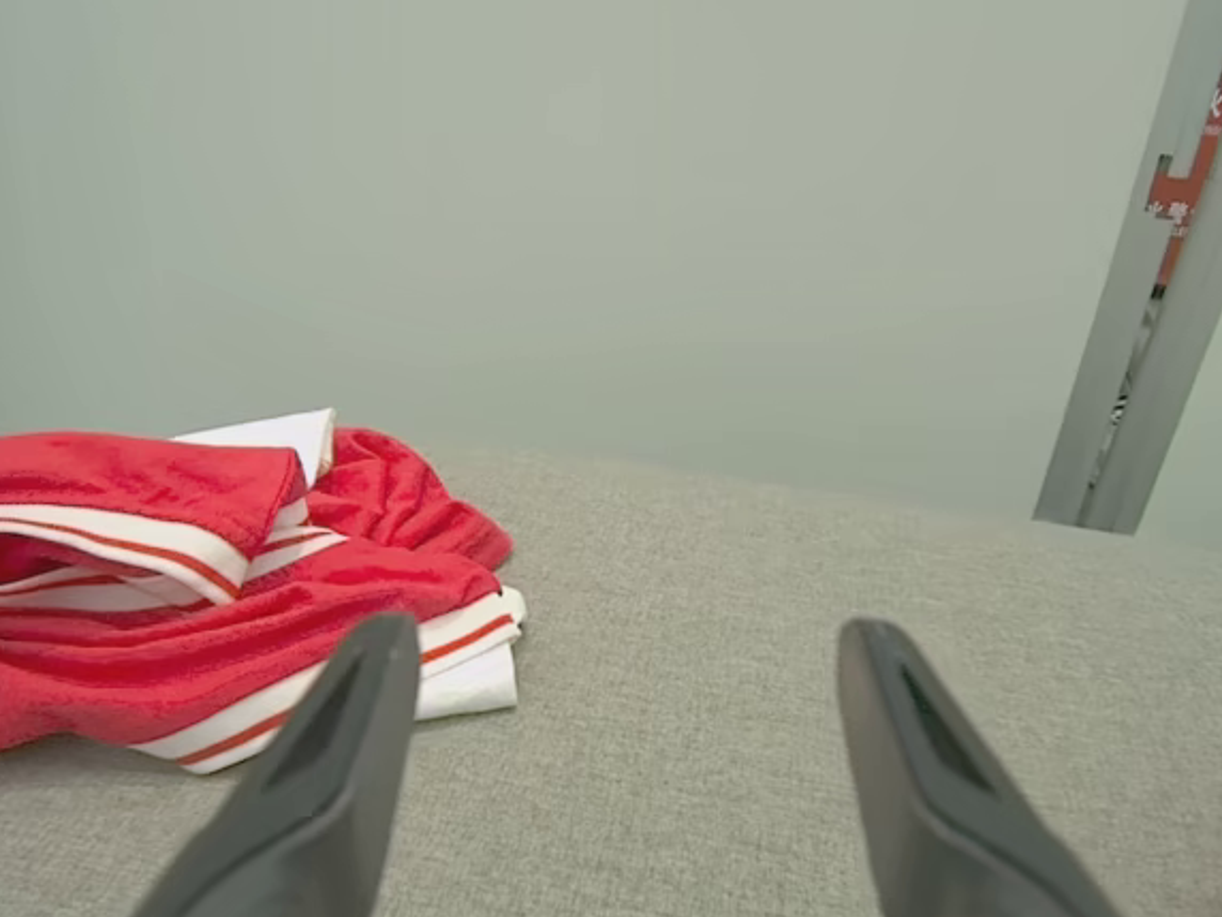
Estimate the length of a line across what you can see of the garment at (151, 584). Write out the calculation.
Physical size ≈ 9.2 cm
Endpoints: (141, 439), (163, 754)
Size in pixels = √((163 − 141)² + (754 − 439)²) = 316 px
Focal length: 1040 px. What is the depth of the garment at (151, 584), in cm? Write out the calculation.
Distance from the camera = focal length × physical size / size in pixels = 1040 × 9.2 / 316 = 30.3 cm
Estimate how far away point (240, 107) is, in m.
0.743
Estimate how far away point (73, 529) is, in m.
0.281
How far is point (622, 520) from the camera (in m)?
0.438
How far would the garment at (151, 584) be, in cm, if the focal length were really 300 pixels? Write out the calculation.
Distance from the camera = focal length × physical size / size in pixels = 300 × 9.2 / 316 = 8.7 cm
